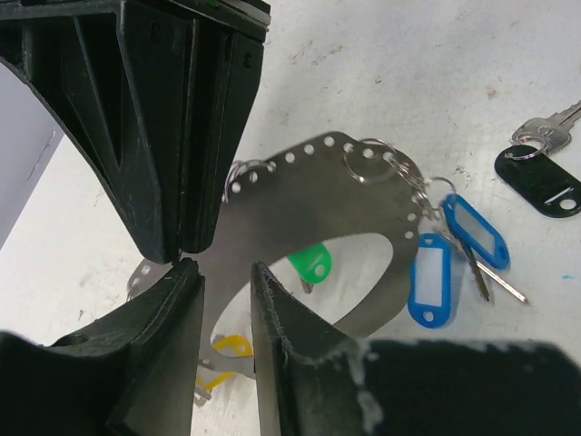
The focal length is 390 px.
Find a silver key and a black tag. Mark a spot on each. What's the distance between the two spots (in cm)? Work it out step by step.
Silver key: pixel (550, 127), depth ≈ 21.1 cm
Black tag: pixel (542, 182), depth ≈ 20.1 cm
Gap in the image plane ≈ 3.3 cm
Depth gap = 21.1 - 20.1 = 1.0 cm
Total distance = √(gap in the image plane² + depth gap²) = √(3.3² + 1.0²) = 3.4 cm
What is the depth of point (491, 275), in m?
0.198
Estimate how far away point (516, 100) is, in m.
0.230
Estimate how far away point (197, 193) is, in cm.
14.3
